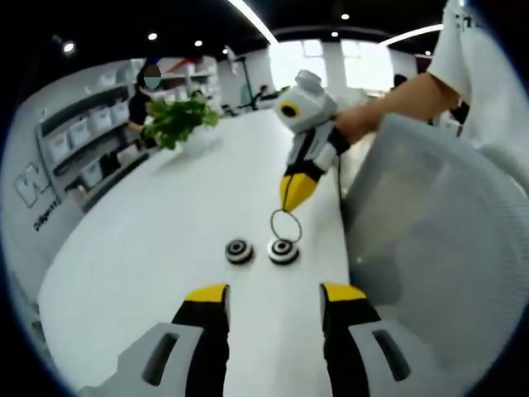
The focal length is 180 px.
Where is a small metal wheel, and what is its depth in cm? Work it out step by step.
Location: (240, 250)
Endpoints: (239, 238), (239, 265)
Apparent size = 265 − 238 = 27 px
Real size ≈ 4.0 cm
Distance = focal length × real size / apparent size = 180 × 4.0 / 27 = 26.7 cm
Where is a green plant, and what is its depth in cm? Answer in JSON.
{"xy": [177, 119], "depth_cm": 62.5}
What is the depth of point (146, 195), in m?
0.524
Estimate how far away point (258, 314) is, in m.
0.181
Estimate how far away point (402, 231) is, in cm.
16.9
